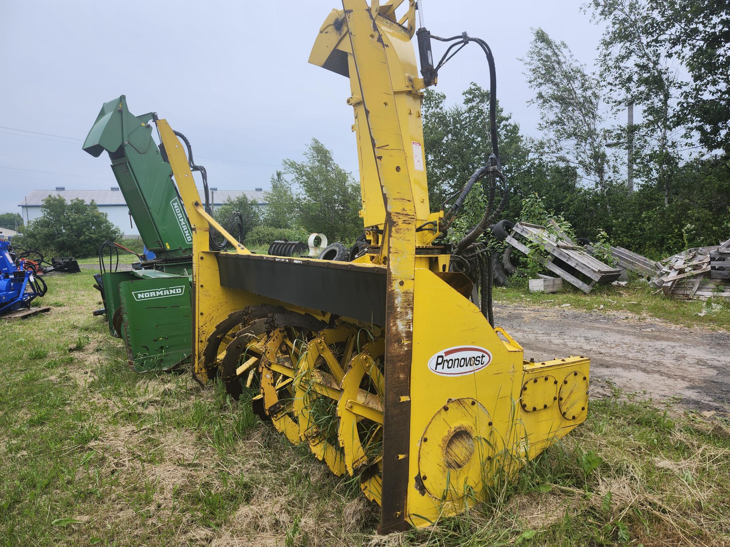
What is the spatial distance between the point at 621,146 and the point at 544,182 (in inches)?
102

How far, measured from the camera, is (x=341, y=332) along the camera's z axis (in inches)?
106

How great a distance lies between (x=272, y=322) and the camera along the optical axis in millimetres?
3035

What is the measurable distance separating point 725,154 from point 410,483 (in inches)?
533

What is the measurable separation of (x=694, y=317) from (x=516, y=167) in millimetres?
12154

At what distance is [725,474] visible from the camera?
220 centimetres

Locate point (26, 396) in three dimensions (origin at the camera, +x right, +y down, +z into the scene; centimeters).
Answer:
(-288, 105, 370)

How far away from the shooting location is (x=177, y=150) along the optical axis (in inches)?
141

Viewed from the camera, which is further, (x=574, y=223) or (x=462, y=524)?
(x=574, y=223)

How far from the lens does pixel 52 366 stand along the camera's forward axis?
4.60m

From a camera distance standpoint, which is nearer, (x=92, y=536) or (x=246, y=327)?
(x=92, y=536)

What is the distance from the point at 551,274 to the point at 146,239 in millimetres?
7780

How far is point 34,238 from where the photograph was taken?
86.3ft

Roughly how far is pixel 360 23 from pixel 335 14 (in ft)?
7.24

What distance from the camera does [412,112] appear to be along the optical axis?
3.52m

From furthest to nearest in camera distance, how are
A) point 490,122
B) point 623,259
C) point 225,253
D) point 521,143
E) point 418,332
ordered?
point 521,143 → point 623,259 → point 225,253 → point 490,122 → point 418,332

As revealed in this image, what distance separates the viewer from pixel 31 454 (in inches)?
106

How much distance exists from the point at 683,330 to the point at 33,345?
27.6ft

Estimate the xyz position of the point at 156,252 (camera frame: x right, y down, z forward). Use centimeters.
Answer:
(-302, -30, 630)

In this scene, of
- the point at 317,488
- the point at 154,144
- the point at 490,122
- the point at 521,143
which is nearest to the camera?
the point at 317,488

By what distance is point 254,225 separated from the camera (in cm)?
3484

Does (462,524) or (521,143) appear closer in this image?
(462,524)

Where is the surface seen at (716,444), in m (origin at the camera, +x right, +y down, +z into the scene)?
(2.06, 1.00, 2.55)
